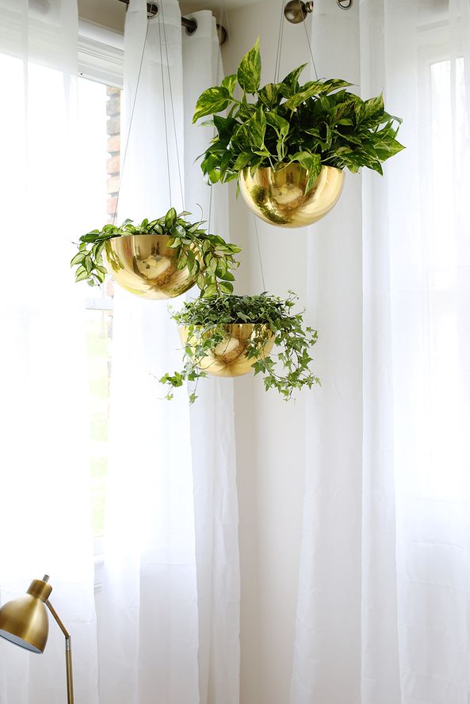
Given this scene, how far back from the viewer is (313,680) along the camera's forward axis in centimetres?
274

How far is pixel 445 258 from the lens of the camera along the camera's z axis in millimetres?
2550

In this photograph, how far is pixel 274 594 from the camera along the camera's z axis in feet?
10.0

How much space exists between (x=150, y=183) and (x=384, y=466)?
117 cm

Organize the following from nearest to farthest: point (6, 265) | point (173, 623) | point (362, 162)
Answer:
point (362, 162) → point (6, 265) → point (173, 623)

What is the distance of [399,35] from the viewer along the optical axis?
2.58 metres

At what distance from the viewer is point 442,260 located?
2.55 meters

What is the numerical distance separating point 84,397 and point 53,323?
23 cm

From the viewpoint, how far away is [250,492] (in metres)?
3.13

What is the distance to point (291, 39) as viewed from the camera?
2989 mm

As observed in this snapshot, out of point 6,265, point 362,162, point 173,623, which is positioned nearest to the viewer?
point 362,162

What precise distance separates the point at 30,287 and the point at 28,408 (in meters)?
0.34

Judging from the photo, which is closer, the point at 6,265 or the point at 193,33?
the point at 6,265

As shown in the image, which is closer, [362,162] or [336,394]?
[362,162]

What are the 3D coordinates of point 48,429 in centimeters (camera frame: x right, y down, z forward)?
(-52, 22, 240)

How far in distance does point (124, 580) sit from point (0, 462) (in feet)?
2.03

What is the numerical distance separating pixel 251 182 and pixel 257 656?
1983 millimetres

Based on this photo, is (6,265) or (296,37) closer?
(6,265)

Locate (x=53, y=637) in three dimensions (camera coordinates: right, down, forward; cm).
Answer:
(-51, 80, 239)

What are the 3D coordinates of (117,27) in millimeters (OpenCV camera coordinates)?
(-395, -1094, 2843)

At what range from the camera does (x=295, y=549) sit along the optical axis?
3.01 metres

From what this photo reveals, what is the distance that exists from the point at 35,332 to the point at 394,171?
1.17 meters

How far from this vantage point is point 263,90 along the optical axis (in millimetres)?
1660
